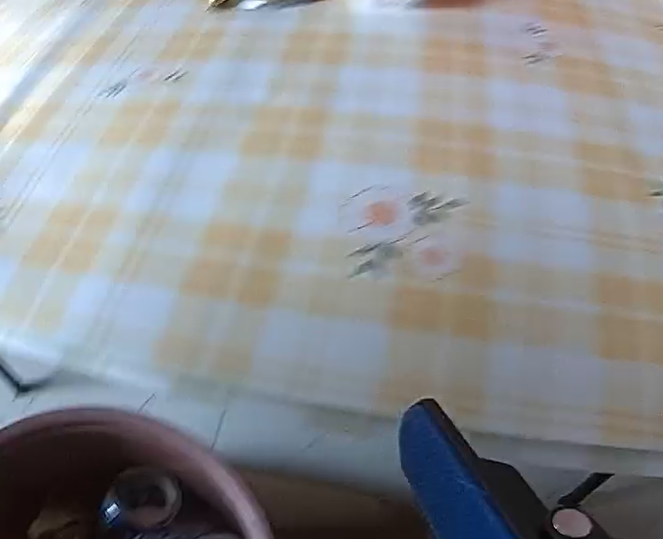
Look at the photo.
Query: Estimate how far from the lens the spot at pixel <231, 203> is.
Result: 12.1 in
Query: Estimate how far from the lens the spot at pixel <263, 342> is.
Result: 10.0 in
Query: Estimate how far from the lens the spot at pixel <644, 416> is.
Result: 8.7 in
